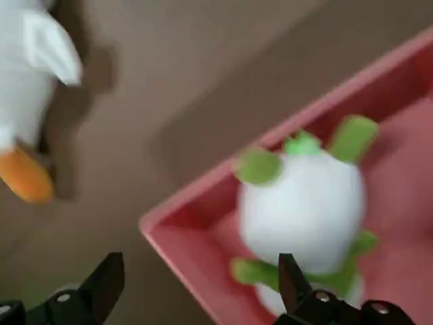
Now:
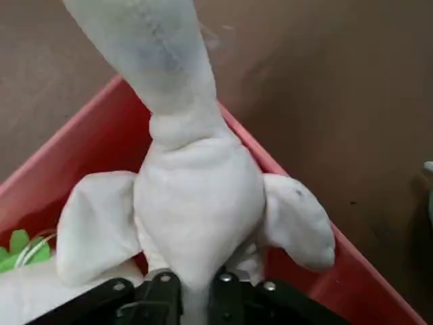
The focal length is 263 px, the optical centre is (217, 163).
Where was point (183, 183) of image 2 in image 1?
out of view
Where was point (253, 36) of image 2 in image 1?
out of view
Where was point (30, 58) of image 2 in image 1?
out of view
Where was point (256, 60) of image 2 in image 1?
out of view
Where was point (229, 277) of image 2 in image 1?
on the gripper
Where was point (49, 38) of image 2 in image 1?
out of view
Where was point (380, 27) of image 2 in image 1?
out of view
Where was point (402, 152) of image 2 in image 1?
out of view
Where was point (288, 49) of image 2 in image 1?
out of view
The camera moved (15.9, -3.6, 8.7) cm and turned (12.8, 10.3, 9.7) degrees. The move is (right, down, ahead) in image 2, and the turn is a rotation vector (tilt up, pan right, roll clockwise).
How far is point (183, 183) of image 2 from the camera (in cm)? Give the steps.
Same point in image 1: out of view, so can't triangulate
Estimated depth ≈ 11.6 cm
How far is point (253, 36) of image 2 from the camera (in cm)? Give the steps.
Same point in image 1: out of view, so can't triangulate
Estimated depth ≈ 23.6 cm
